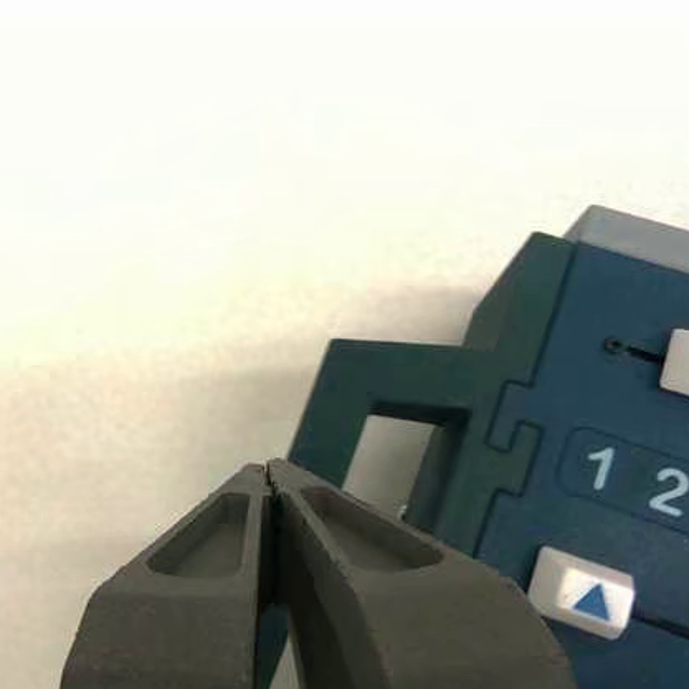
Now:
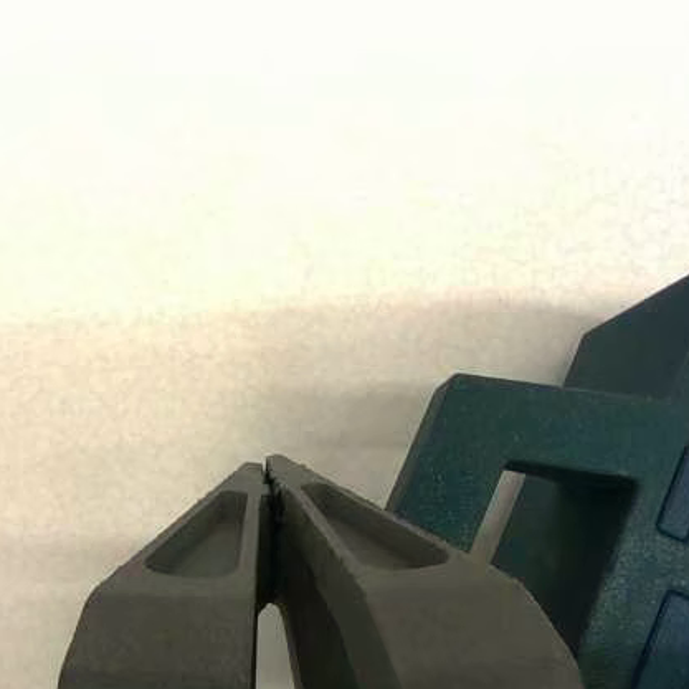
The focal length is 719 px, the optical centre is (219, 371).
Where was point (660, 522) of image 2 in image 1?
[487, 440]
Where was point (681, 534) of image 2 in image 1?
[504, 447]
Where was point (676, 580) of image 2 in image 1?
[502, 481]
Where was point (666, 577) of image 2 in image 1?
[494, 480]
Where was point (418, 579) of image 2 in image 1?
on the gripper
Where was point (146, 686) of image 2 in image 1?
on the gripper
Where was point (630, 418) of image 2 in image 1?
[464, 362]
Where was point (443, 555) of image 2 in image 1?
on the gripper
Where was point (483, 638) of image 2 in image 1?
on the gripper
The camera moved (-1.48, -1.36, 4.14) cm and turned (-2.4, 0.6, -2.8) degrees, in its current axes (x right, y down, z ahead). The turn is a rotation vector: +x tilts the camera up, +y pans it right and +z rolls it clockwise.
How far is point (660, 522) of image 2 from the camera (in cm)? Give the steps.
Match in image 1: (487, 440)
Lens distortion: small
Corrected for the turn = (487, 440) rotated by (2.4, -0.6, 2.8) degrees = (475, 422)
Disparity in x = 475 − 660 = -185 px
Pixels from centre = 475 − 219 = 256 px
Depth = (focal length × move right − pixels from centre × move ahead) ÷ disparity = (719 × (-1.48) − 256 × 4.14) ÷ (-185) = (-1064.12 − 1059.84) ÷ (-185) = -2123.96 ÷ (-185) = 11.5 cm
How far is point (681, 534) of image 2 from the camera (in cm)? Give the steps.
Match in image 1: (504, 447)
Lens distortion: small
Corrected for the turn = (504, 447) rotated by (2.4, -0.6, 2.8) degrees = (491, 430)
Disparity in x = 491 − 681 = -190 px
Pixels from centre = 491 − 219 = 272 px
Depth = (focal length × move right − pixels from centre × move ahead) ÷ disparity = (719 × (-1.48) − 272 × 4.14) ÷ (-190) = (-1064.12 − 1126.08) ÷ (-190) = -2190.2 ÷ (-190) = 11.5 cm
